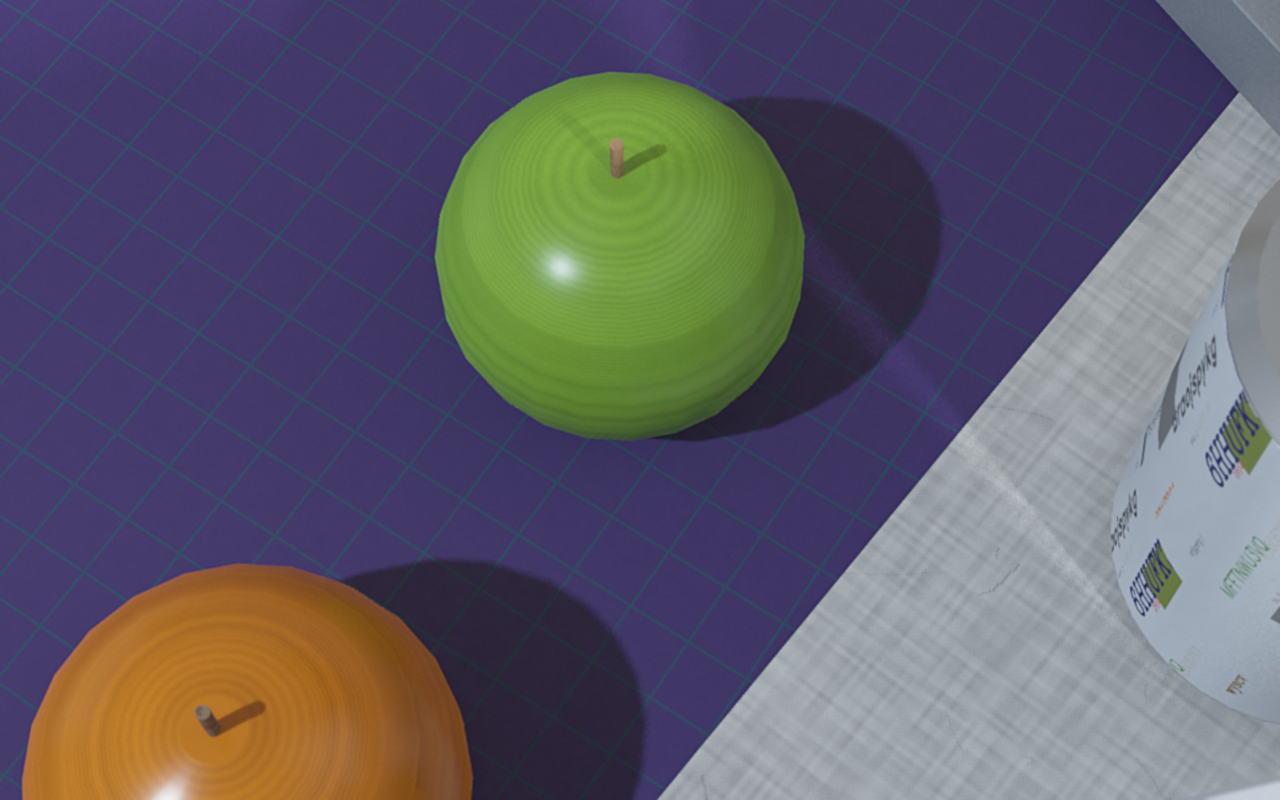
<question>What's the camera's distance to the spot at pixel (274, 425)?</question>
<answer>47.2 cm</answer>
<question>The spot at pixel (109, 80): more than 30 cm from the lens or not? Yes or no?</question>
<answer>Yes</answer>
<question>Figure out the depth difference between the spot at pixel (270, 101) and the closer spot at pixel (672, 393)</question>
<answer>7.6 cm</answer>
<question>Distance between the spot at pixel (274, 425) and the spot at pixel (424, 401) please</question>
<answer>3.1 cm</answer>
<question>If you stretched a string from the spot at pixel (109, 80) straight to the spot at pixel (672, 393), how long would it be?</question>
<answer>16.2 cm</answer>
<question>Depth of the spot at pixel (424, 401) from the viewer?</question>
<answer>47.3 cm</answer>
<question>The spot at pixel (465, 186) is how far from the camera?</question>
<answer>43.2 cm</answer>
